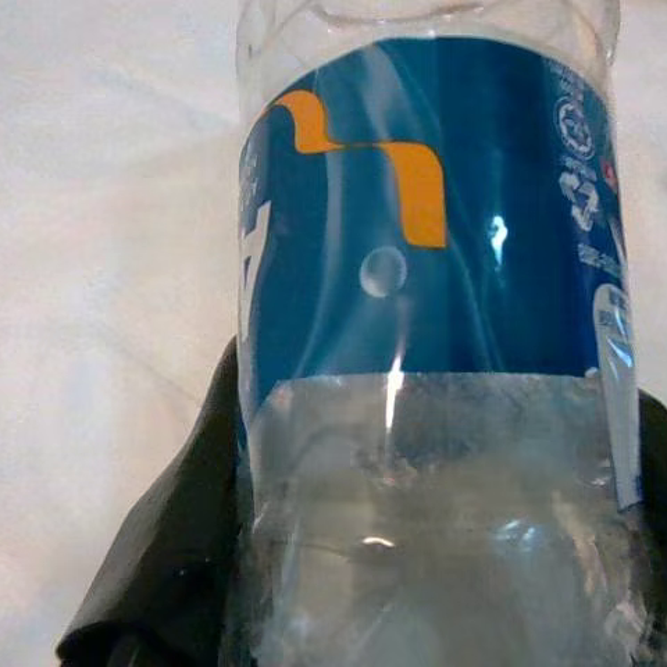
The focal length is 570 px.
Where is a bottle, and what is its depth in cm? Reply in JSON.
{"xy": [438, 396], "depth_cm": 6.1}
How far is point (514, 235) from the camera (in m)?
0.066
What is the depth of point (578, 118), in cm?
7.5
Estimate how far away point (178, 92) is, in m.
0.210
